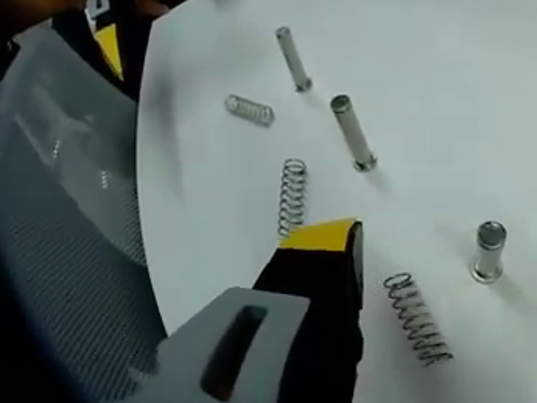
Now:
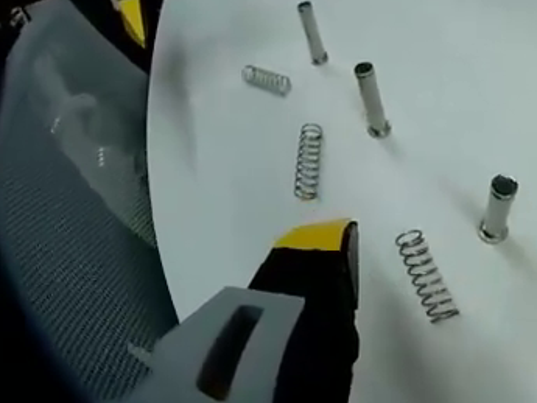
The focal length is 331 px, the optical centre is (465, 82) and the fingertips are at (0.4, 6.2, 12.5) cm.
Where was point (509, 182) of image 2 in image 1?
[497, 230]
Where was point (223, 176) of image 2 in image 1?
[209, 211]
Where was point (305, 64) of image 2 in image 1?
[289, 91]
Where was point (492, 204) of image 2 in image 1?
[481, 251]
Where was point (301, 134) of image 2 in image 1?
[284, 169]
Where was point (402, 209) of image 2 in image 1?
[391, 246]
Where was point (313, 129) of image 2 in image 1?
[296, 165]
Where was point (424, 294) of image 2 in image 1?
[415, 338]
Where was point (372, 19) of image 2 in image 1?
[358, 40]
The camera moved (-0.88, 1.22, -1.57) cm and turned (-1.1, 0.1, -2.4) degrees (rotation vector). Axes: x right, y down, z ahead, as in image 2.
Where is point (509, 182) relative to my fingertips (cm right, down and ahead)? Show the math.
Same point in image 1: (497, 230)
Lens distortion: too large to triangulate
Depth ≈ 13.5 cm
Right of the camera ≈ 1.9 cm
Down from the camera ≈ 4.2 cm
Offset = (right, down, depth) − fingertips = (1.9, 4.2, 13.5) − (0.4, 6.2, 12.5) = (1.5, -2.0, 1.0) cm
Between the fingers? no
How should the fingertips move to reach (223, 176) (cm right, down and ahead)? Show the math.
Same point in image 1: (209, 211)
Lens distortion: too large to triangulate
Depth ≈ 18.4 cm
Right of the camera ≈ -17.5 cm
Down from the camera ≈ 6.8 cm
Offset = (right, down, depth) − fingertips = (-17.5, 6.8, 18.4) − (0.4, 6.2, 12.5) = (-17.9, 0.6, 5.9) cm
Between the fingers? no
